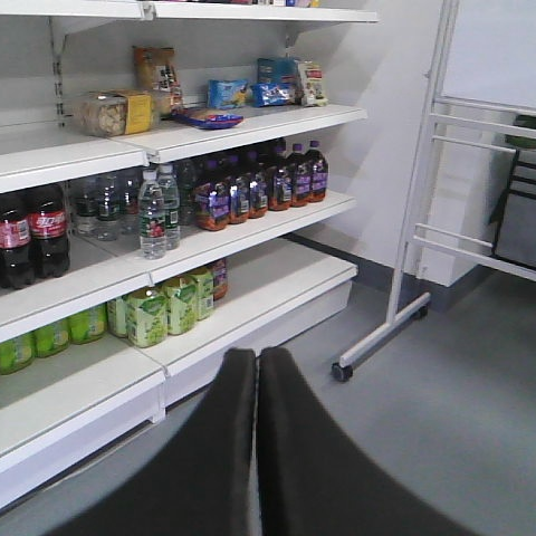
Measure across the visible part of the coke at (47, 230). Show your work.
Physical size ≈ 7.4 cm
Endpoints: (31, 232), (66, 229)
Size in the image = √((66 − 31)² + (232 − 229)²) = 35 px
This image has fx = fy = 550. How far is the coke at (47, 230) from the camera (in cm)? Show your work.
Distance = focal length × physical size / size in the image = 550 × 7.4 / 35 = 116.3 cm
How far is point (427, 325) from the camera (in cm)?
198.0
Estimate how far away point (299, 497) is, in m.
0.066
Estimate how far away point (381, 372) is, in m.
1.708
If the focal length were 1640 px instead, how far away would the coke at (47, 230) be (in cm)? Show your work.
Distance = focal length × physical size / size in the image = 1640 × 7.4 / 35 = 346.7 cm
